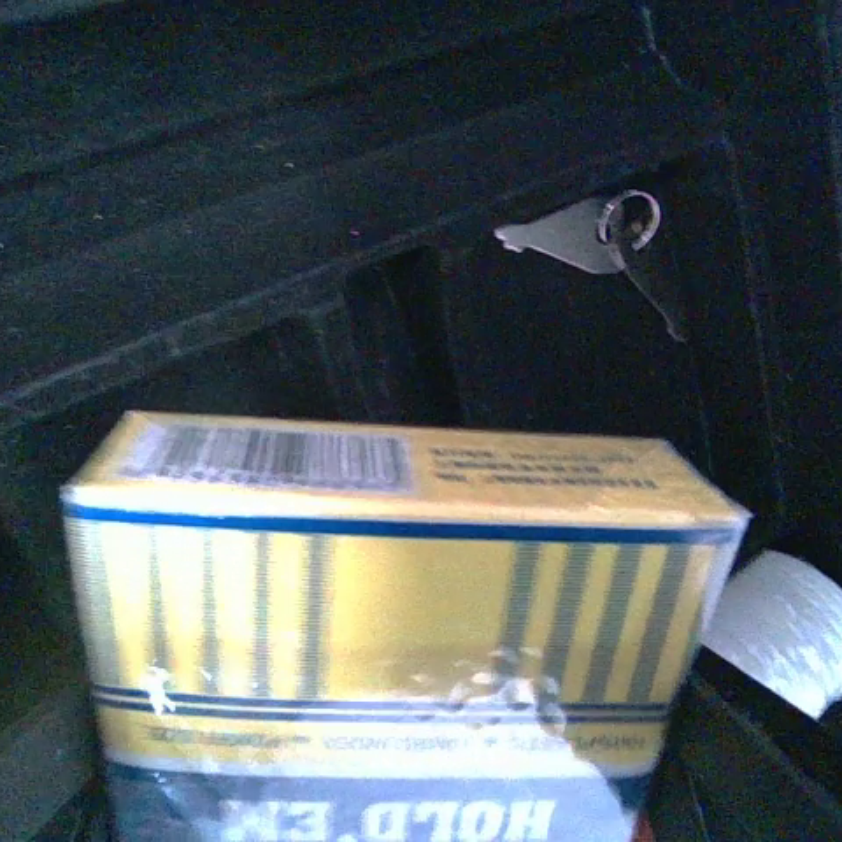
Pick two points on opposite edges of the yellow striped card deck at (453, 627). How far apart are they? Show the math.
Physical size ~ 6.3 cm
Endpoints: (83, 627), (706, 627)
Size in the image = 706 - 83 = 623 px
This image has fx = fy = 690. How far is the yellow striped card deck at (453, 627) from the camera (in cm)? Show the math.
Depth = focal length * physical size / size in the image = 690 * 6.3 / 623 = 7.0 cm
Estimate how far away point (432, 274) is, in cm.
11.7
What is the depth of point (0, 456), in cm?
9.9
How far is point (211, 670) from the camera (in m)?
0.07
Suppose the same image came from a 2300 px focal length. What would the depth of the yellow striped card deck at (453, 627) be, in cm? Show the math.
Depth = focal length * physical size / size in the image = 2300 * 6.3 / 623 = 23.3 cm
